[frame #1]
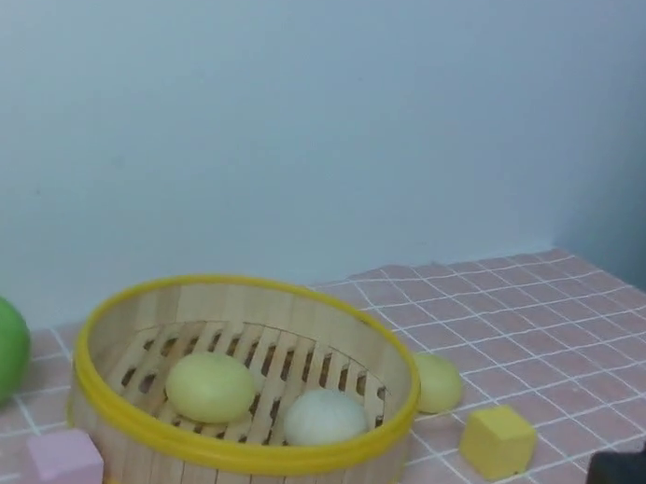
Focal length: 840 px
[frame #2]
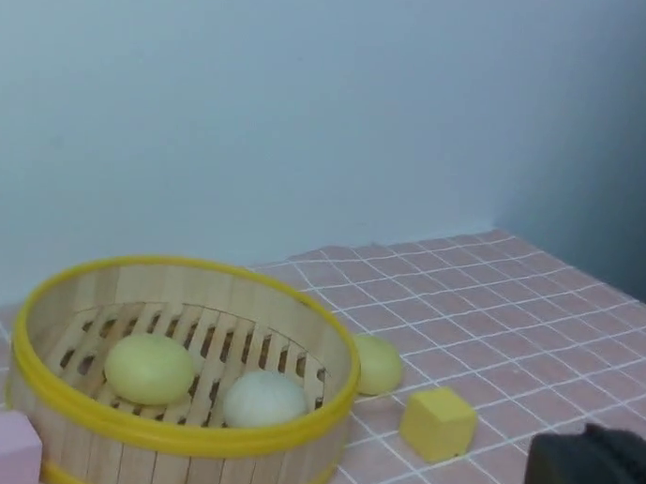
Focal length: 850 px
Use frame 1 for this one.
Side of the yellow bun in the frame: left.
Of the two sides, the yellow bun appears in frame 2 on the left.
